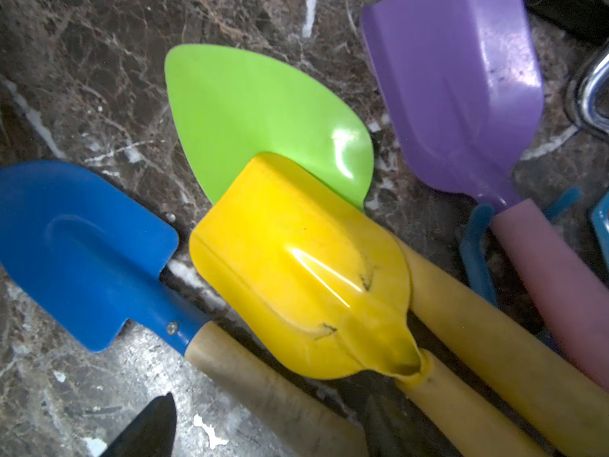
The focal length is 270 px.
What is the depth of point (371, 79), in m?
0.135
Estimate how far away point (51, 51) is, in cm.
13.6
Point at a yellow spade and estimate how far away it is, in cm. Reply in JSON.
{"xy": [315, 275], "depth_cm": 10.3}
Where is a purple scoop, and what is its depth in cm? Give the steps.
Position in the image: (453, 56)
Edge pixels: (391, 118), (541, 81)
Apparent size = √((541 - 391)² + (118 - 81)²) = 154 px
Actual size ≈ 6.6 cm
Depth = focal length × actual size / apparent size = 270 × 6.6 / 154 = 11.6 cm
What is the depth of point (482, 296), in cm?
12.1
